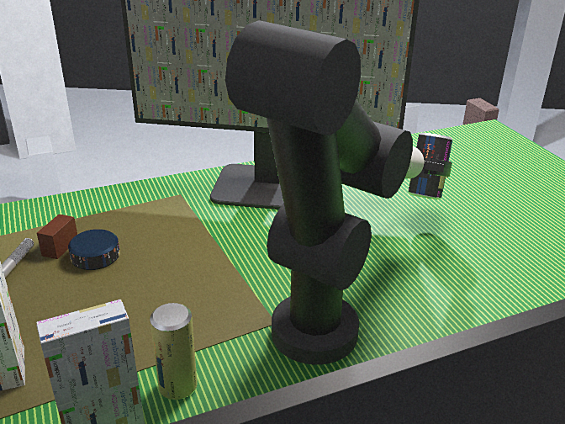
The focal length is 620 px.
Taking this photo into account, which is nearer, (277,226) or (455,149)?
(277,226)

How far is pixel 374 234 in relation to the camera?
3.991 ft

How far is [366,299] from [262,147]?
0.432 metres

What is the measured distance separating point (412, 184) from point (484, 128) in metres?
0.568

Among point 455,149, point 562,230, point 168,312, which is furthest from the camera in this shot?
point 455,149

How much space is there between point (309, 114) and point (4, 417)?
57.6cm

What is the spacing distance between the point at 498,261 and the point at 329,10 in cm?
55.8

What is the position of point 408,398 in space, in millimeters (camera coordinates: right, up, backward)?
(109, -161, -538)

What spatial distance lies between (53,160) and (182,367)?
2.026 metres

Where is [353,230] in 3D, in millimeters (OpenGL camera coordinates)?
(94, -25, -823)

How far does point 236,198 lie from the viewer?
130.3cm

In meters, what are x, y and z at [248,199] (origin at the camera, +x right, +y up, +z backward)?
(-0.070, 0.025, -1.301)

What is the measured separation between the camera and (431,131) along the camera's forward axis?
1630mm

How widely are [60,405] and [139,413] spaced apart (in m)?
0.105

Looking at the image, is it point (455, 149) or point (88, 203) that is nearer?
point (88, 203)

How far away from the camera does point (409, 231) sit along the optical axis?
4.021 feet

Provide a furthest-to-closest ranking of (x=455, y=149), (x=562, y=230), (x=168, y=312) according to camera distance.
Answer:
(x=455, y=149) → (x=562, y=230) → (x=168, y=312)

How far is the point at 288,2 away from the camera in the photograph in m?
1.145

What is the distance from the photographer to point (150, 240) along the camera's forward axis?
118.5 cm

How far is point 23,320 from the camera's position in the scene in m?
0.993

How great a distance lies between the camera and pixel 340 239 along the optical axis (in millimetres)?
814

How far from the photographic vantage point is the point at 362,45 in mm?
1166

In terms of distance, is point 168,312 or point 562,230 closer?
point 168,312
